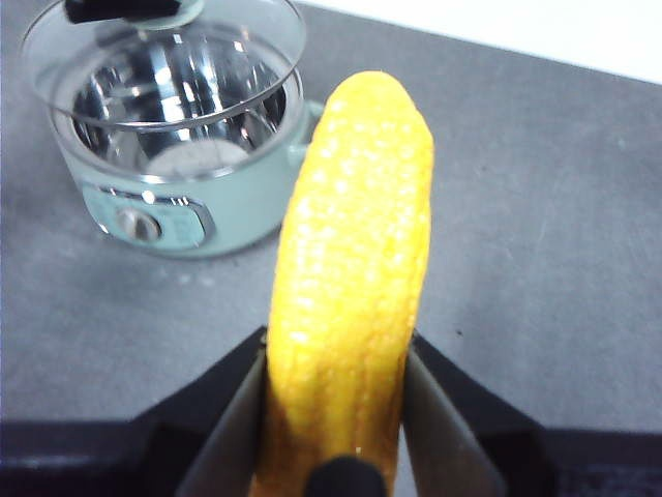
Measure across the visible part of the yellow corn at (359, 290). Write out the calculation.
True size ≈ 3.3 cm
Edge pixels: (275, 278), (419, 300)
Apparent size = √((419 - 275)² + (300 - 278)²) = 146 px
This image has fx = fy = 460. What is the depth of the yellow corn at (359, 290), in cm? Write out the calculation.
Depth = focal length × true size / apparent size = 460 × 3.3 / 146 = 10.4 cm
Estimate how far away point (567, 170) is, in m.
0.63
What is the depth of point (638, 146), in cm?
67.4
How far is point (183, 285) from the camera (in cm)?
48.9
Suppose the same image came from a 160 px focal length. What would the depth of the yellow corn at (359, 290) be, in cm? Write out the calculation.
Depth = focal length × true size / apparent size = 160 × 3.3 / 146 = 3.6 cm
